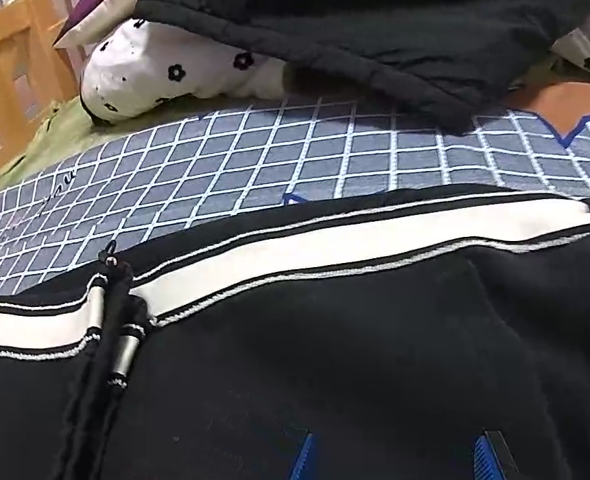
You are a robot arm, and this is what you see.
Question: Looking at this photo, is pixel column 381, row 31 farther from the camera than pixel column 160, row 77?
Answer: no

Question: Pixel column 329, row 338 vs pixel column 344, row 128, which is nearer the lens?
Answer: pixel column 329, row 338

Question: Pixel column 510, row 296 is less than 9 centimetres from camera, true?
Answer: no

